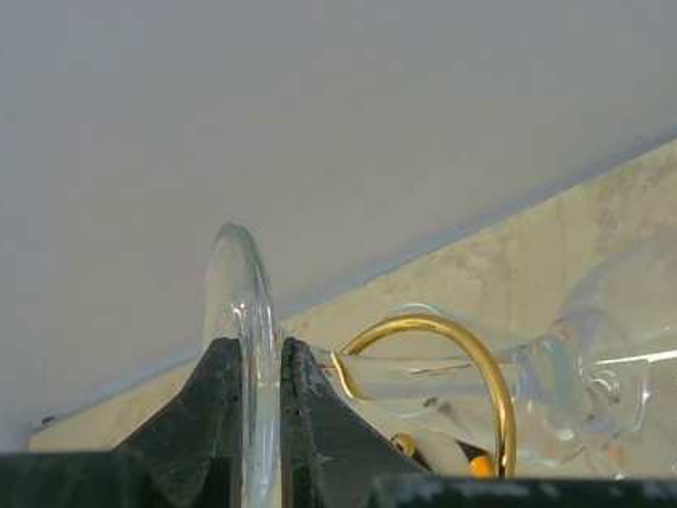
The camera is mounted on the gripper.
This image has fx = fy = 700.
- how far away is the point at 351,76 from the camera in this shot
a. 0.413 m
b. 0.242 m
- a. 0.413 m
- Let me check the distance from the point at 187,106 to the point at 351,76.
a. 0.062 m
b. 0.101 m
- b. 0.101 m
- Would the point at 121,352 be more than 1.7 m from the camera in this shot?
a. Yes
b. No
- b. No
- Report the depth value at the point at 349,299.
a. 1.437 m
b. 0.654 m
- b. 0.654 m
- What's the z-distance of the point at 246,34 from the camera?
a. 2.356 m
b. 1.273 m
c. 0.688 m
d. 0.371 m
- d. 0.371 m
